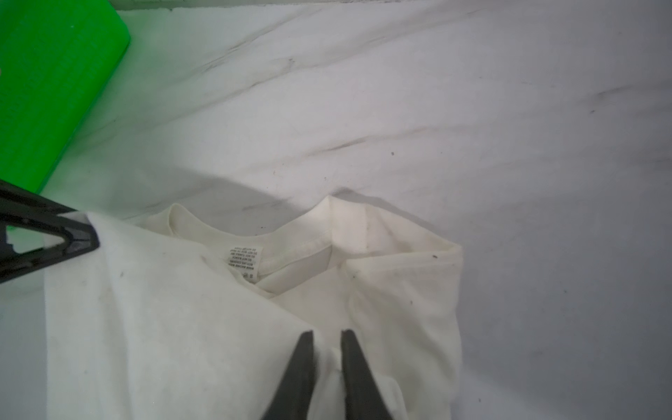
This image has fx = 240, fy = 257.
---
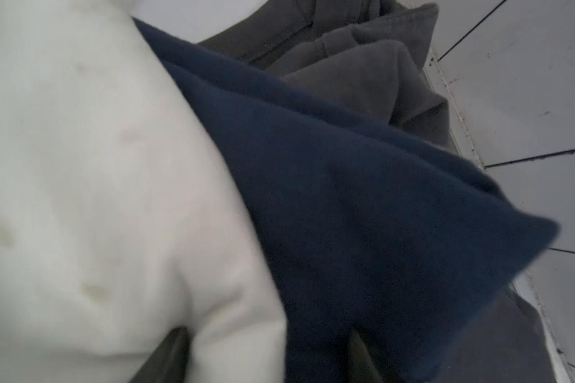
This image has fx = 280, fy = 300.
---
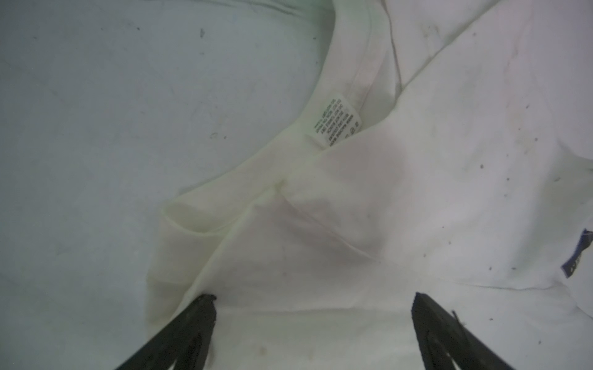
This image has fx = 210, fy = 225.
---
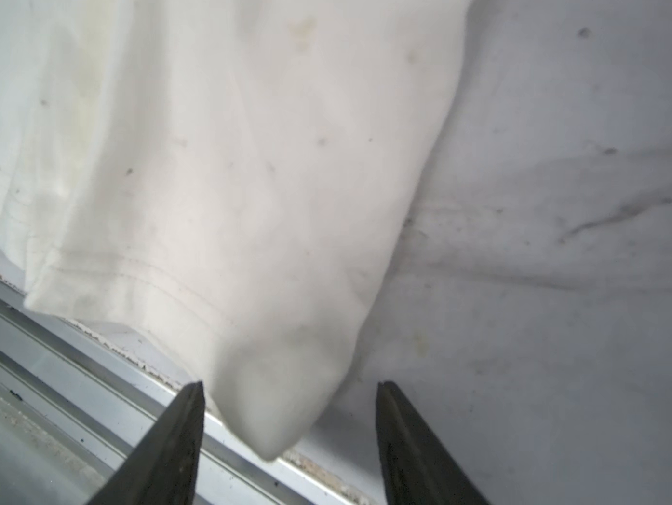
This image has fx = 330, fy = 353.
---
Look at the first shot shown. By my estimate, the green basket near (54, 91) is 274 mm from the camera.
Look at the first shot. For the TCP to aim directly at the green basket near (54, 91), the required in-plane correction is 313 mm to the left and 78 mm up.
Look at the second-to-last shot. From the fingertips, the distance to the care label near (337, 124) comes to 83 mm.
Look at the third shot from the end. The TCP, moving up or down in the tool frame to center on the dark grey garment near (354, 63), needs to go 74 mm up.
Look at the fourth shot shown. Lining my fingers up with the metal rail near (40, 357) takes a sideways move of 127 mm to the left.
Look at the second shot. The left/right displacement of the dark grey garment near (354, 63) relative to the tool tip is 43 mm to the right.
